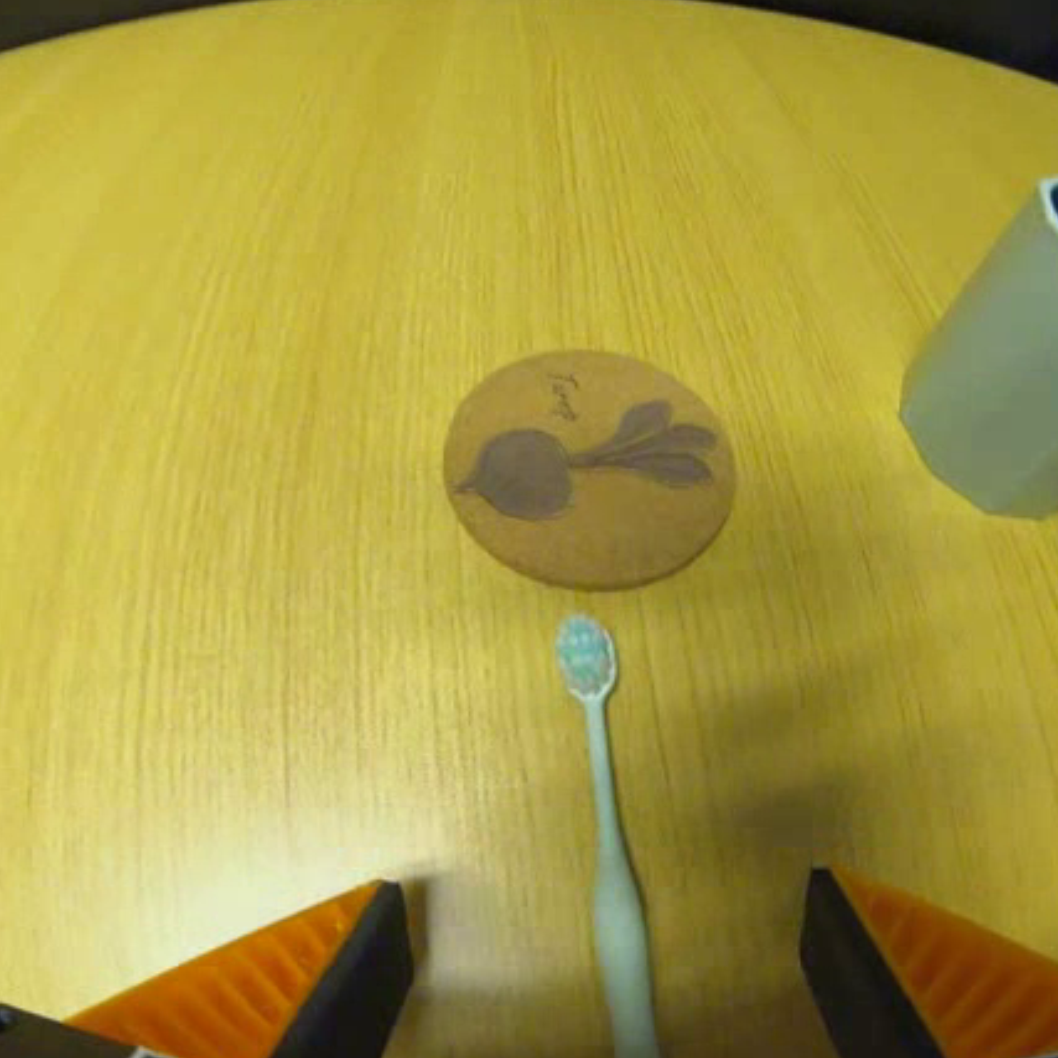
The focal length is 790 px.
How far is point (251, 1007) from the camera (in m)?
0.09
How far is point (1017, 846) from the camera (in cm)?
17.9
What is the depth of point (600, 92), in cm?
33.1
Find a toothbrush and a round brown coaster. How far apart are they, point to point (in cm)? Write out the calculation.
Toothbrush: pixel (585, 652), depth ≈ 18.6 cm
Round brown coaster: pixel (585, 459), depth ≈ 21.5 cm
Offset across the image ≈ 5.7 cm
Depth offset = 21.5 - 18.6 = 2.9 cm
Distance = √(offset across the image² + depth offset²) = √(5.7² + 2.9²) = 6.4 cm
